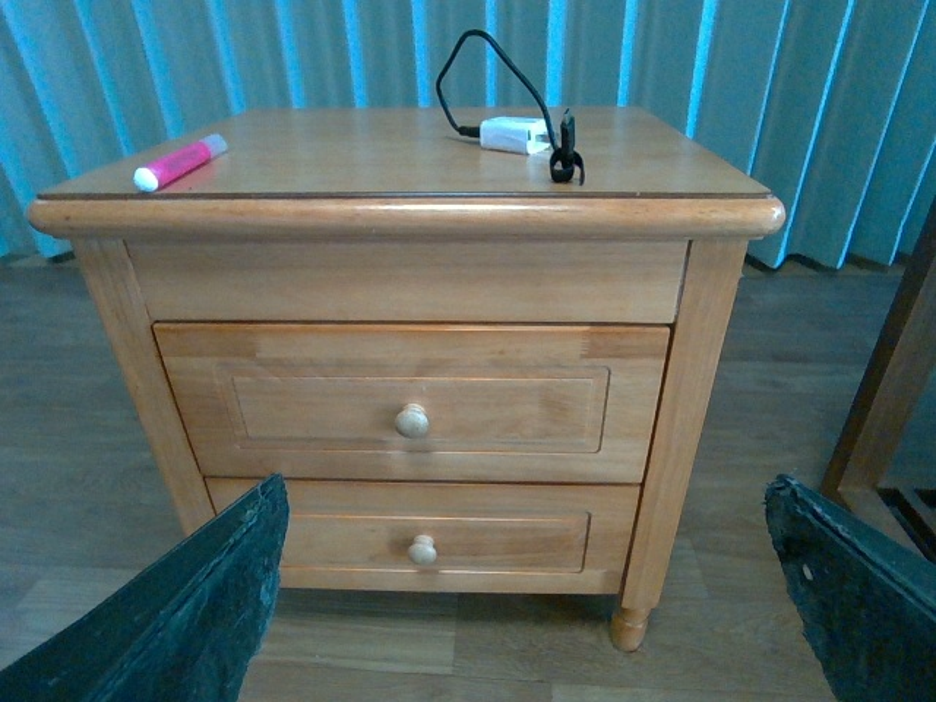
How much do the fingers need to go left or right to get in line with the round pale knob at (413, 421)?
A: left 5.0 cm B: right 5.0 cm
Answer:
A
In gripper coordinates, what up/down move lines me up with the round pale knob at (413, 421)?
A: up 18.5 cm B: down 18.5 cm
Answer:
B
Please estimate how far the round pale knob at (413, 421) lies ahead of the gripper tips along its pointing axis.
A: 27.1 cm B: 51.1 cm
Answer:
A
